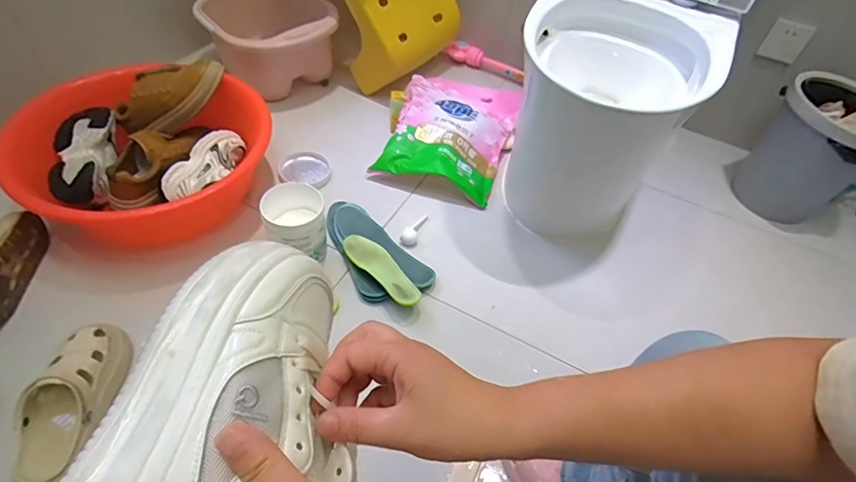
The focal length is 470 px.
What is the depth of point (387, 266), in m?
0.905
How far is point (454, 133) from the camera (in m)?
1.147
